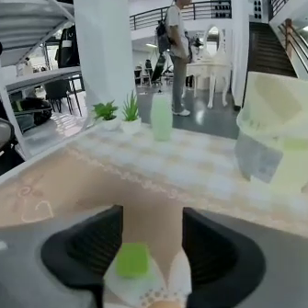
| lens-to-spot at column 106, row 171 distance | 11.2 inches |
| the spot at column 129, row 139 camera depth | 15.8 inches |
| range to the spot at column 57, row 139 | 30.4 inches |
